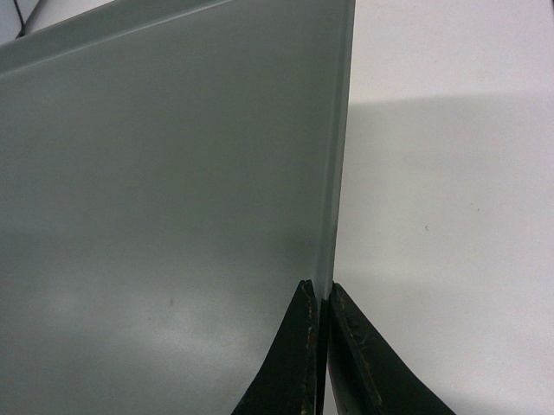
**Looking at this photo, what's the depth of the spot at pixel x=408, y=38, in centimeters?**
33.6 cm or so.

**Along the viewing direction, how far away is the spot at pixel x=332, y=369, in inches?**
The spot at pixel x=332, y=369 sits about 3.4 in away.

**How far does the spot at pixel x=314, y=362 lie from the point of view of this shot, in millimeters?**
69 mm, roughly.

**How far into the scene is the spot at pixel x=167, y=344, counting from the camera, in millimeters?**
The spot at pixel x=167, y=344 sits about 118 mm away.

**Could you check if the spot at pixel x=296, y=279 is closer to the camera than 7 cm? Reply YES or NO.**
NO

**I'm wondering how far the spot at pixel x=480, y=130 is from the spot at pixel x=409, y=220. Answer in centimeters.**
My estimate is 9.6 cm.

